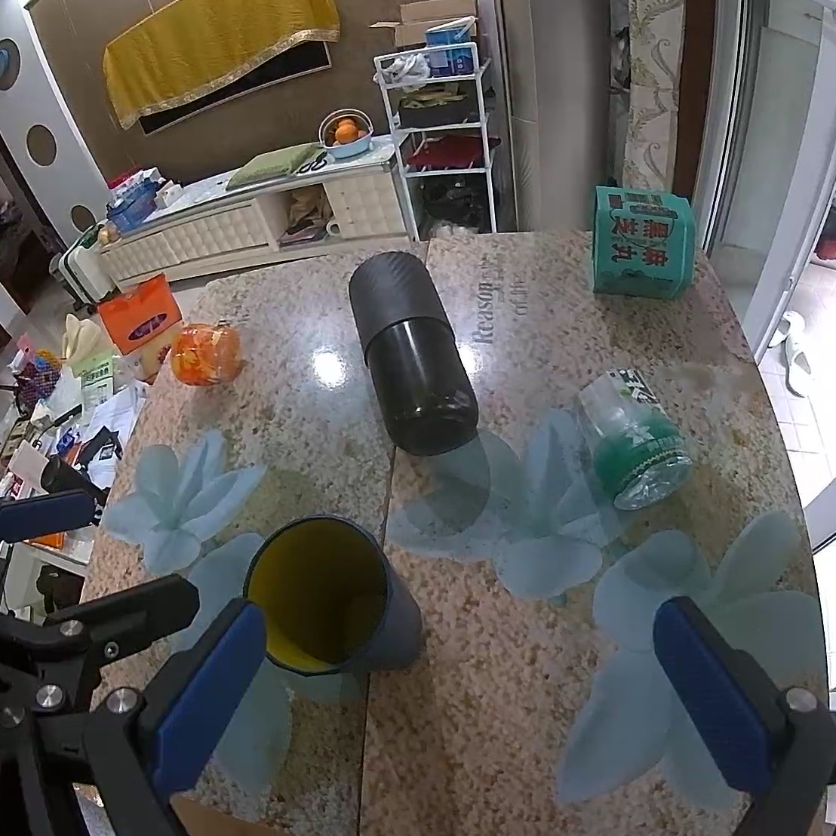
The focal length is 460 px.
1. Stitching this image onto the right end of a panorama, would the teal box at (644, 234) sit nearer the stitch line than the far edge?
no
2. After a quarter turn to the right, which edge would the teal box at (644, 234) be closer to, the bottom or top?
bottom
